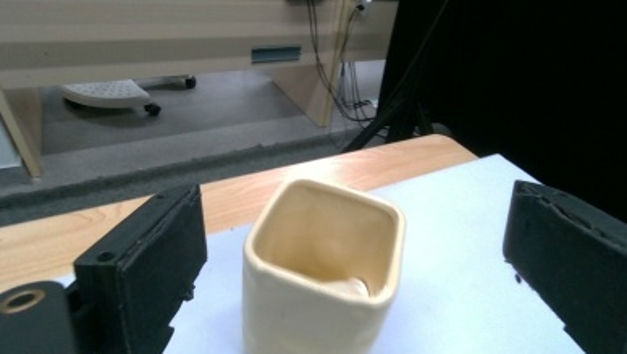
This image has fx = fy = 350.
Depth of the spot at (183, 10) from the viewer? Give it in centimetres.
115
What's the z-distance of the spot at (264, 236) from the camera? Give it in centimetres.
20
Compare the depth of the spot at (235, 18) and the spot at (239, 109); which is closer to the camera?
spot at (235, 18)
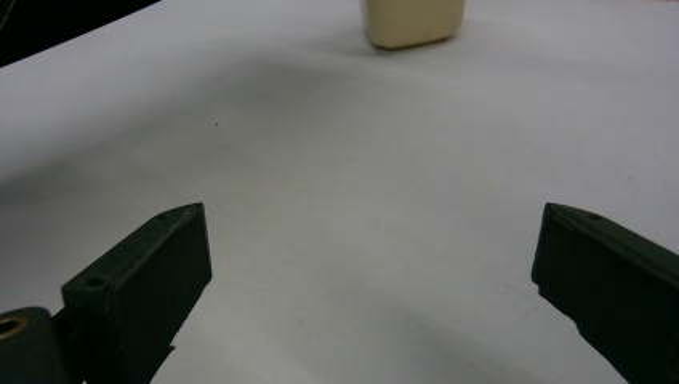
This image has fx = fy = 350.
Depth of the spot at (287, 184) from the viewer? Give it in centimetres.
21
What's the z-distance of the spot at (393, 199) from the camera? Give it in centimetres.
19
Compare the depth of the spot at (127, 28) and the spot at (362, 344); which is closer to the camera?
spot at (362, 344)
